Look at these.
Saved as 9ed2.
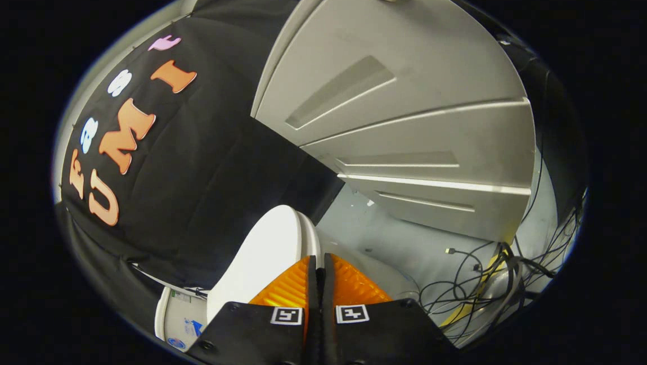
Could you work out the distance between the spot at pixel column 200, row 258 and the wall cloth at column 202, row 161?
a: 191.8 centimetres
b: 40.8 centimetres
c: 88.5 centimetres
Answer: c
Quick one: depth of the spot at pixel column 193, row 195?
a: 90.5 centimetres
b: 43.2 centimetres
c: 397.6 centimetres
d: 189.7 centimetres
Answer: a
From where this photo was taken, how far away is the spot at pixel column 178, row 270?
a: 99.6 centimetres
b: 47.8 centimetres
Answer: a
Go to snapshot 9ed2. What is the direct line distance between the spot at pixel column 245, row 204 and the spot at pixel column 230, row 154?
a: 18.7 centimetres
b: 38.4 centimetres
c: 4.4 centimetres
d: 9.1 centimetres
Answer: b
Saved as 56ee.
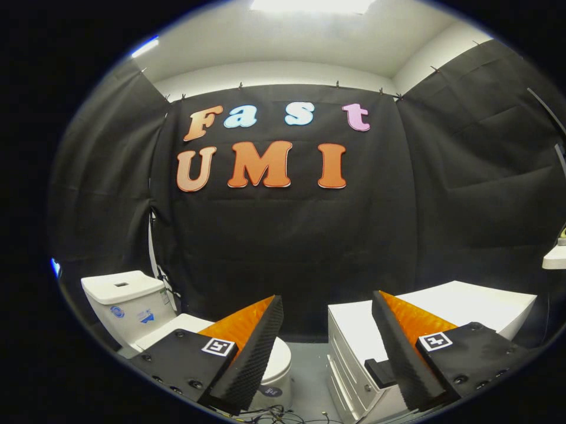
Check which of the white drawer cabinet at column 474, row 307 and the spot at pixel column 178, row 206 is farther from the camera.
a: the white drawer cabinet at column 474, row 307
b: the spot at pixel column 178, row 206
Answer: b
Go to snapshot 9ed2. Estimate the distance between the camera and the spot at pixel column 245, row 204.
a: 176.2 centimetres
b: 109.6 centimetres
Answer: b
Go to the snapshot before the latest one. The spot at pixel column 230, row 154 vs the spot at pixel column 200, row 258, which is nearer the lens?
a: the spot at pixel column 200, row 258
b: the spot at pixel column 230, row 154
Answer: b
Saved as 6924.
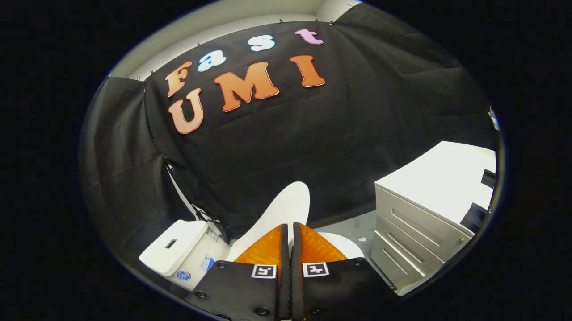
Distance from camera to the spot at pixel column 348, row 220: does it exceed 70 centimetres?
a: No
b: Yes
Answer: b
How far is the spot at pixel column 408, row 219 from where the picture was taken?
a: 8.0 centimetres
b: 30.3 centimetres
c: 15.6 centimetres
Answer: b
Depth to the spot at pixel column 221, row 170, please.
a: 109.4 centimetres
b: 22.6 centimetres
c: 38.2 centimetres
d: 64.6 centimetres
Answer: a
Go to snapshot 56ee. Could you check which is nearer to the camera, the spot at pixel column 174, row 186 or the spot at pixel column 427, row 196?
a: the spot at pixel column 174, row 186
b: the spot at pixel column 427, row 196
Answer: b
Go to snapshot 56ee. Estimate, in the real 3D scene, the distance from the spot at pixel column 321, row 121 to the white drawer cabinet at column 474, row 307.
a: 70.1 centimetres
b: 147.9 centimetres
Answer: b
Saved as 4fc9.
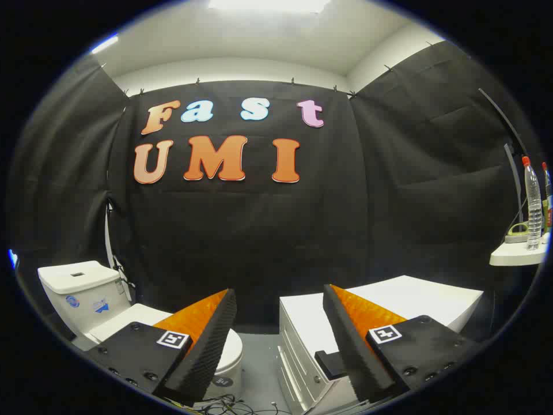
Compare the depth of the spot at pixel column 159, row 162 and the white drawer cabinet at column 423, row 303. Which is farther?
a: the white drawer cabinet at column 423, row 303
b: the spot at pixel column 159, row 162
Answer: b
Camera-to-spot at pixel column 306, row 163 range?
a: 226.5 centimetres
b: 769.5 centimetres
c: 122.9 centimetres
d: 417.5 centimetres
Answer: c
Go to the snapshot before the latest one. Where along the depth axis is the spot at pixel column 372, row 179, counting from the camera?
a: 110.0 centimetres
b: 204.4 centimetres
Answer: a
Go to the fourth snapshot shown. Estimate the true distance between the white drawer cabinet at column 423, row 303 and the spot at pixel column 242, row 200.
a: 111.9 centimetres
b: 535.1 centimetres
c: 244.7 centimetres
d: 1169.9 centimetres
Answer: a
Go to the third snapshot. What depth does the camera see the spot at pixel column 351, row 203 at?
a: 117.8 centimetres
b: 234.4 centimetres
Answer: a
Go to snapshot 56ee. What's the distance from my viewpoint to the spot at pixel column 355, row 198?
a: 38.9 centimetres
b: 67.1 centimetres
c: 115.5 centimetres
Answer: c
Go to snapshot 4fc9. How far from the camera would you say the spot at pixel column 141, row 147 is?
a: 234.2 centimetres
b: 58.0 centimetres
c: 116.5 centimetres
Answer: c
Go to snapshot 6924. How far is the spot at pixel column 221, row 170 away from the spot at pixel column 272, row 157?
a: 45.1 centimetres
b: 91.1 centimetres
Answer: a
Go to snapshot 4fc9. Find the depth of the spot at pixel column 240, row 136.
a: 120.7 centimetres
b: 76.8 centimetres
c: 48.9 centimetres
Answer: a
